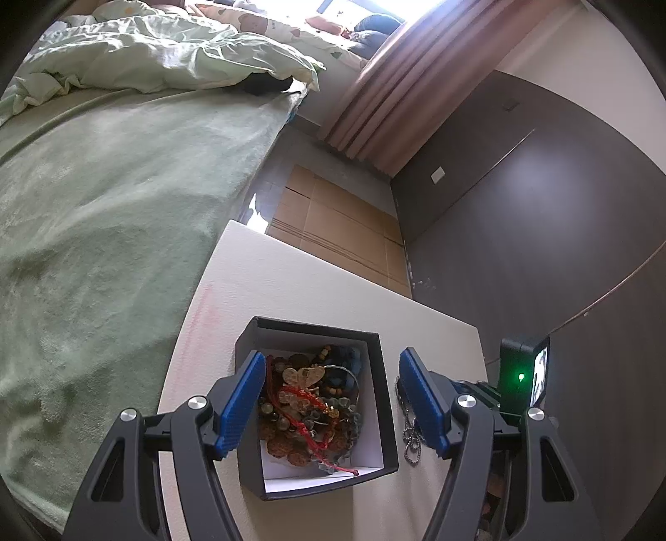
The z-distance from the camera to point <340, 495> is 6.5 in.
Measured from the camera, point <211, 372> is 6.8 in away.
Point <329, 318> lies at a distance from point <351, 497> of about 7.2 in.
The z-distance from the camera to point <484, 318> is 30.0 in.
The camera is separated from point <351, 497> by 6.6 in.
Looking at point <329, 318> and point <345, 280>, the one further back is point <345, 280>.
Point <211, 372> and point <361, 434> are 5.2 in apart.
